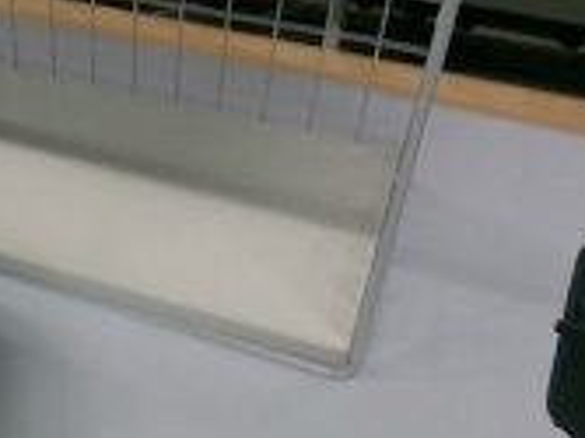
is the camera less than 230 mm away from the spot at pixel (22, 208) Nope.
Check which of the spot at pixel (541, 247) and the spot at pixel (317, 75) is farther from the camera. spot at pixel (317, 75)
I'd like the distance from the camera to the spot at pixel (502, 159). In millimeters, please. 445
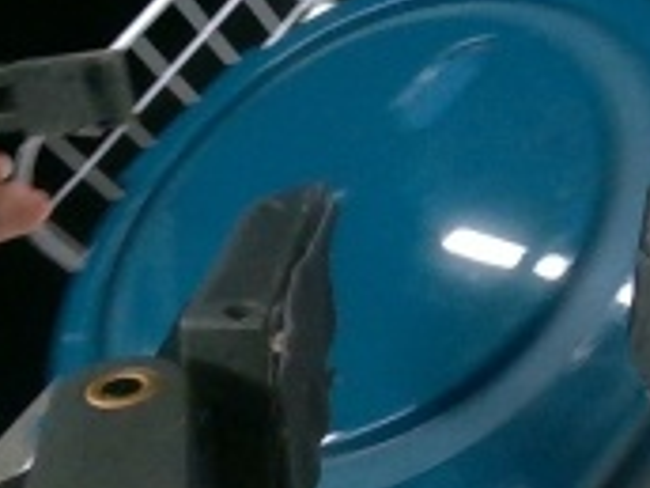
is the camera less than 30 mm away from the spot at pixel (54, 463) Nope.
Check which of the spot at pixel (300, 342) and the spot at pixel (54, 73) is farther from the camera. spot at pixel (54, 73)
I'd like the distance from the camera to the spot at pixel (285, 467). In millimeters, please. 79
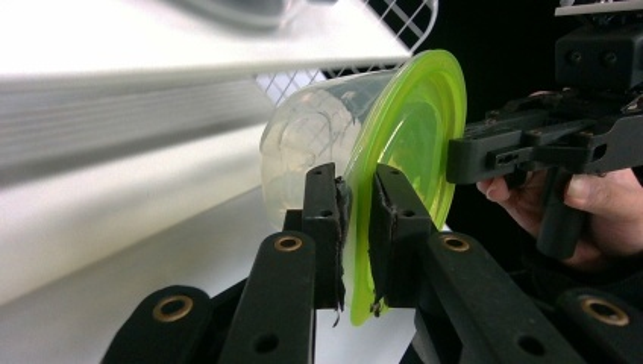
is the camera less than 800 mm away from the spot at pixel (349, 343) Yep.
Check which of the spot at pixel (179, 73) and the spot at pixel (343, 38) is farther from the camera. spot at pixel (343, 38)
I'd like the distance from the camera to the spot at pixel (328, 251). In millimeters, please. 80
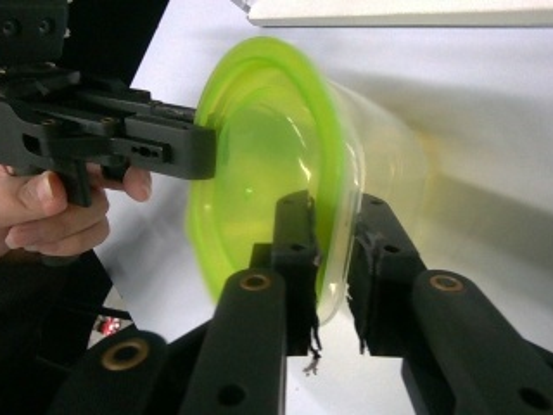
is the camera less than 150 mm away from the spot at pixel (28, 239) Nope.
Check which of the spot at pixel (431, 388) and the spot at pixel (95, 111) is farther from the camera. spot at pixel (95, 111)
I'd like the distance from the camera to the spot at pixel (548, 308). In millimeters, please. 116
